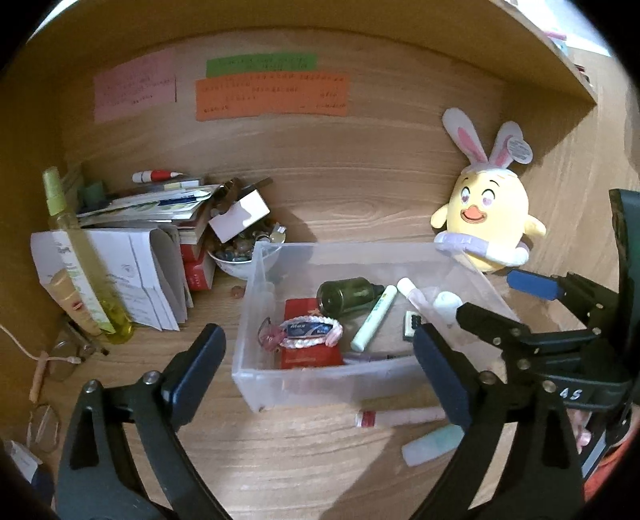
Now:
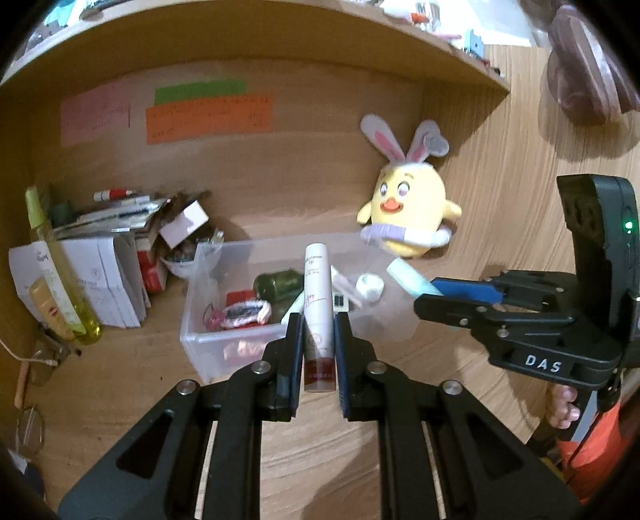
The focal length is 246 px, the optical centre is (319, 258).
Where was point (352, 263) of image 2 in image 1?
[428, 276]
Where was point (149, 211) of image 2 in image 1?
[197, 198]
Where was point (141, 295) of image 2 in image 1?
[182, 294]
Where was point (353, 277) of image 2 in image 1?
[429, 292]
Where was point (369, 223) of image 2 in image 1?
[444, 229]
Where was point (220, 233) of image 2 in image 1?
[281, 228]
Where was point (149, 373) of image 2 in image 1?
hidden
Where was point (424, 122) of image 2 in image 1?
[507, 124]
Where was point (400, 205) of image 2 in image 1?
[483, 215]
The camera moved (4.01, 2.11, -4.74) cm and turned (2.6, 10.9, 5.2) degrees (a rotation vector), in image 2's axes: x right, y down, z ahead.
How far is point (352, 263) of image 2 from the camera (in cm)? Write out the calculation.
In image 1: (428, 276)
Lens distortion: too large to triangulate
Depth ≈ 39.0 cm
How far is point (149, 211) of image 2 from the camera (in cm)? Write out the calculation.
In image 1: (197, 198)
Lens distortion: too large to triangulate
Depth ≈ 24.9 cm
